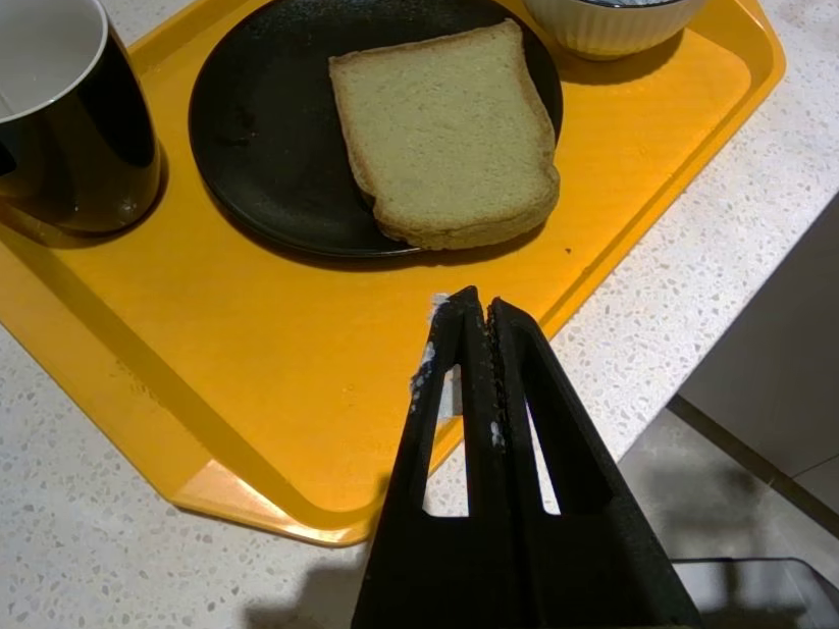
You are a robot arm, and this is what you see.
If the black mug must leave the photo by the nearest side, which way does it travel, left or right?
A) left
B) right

A)

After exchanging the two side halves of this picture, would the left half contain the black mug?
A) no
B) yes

A)

